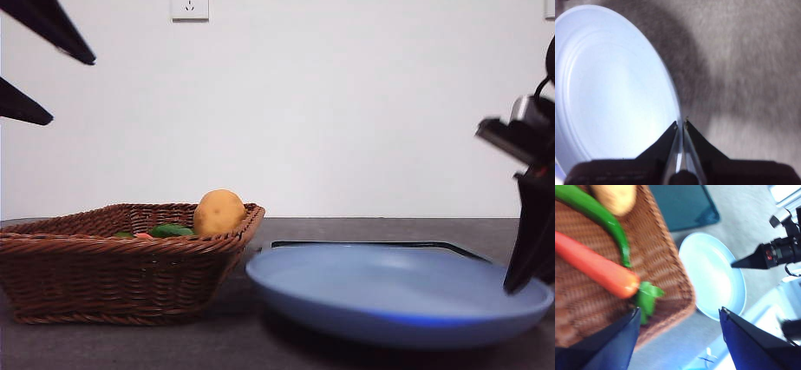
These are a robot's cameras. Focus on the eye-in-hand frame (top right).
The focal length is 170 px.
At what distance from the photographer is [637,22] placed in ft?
0.56

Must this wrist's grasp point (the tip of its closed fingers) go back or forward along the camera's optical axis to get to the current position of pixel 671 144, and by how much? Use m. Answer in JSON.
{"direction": "back", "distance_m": 0.030}

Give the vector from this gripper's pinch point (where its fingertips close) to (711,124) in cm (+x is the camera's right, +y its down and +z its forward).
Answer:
(2.5, -0.2, 2.4)

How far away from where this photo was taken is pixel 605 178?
0.05 metres

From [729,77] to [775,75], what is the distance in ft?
0.10

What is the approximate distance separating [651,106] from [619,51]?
0.193 feet

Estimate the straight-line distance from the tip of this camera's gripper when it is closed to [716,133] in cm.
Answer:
3.7

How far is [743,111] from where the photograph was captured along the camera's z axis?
0.13m

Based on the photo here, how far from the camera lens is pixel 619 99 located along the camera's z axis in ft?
0.57

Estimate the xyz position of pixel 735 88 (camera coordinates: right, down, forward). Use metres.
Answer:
(0.042, -0.003, 0.131)

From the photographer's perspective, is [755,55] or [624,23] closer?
[755,55]

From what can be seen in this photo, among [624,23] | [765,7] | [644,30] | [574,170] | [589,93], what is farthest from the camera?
[589,93]

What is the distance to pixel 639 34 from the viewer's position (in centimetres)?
14.4

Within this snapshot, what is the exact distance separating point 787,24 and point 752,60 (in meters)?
0.03

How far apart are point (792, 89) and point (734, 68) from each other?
0.04 meters

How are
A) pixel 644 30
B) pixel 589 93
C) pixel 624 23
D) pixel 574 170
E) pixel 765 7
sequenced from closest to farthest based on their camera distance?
pixel 574 170, pixel 765 7, pixel 624 23, pixel 644 30, pixel 589 93

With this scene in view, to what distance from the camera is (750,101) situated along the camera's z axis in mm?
128

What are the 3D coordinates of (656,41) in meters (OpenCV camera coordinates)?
(-0.023, -0.047, 0.162)

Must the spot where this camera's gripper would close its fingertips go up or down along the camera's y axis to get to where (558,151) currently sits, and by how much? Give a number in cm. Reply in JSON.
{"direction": "down", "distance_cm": 3.7}

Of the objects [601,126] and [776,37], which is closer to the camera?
[776,37]

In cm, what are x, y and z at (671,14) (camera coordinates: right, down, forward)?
(-0.8, -6.6, 14.9)

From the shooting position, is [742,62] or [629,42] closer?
[742,62]

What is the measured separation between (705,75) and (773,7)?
2.54 inches

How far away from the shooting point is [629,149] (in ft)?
0.58

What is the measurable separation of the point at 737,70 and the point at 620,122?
0.405ft

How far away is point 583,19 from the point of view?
0.16 metres

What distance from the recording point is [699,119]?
0.501 ft
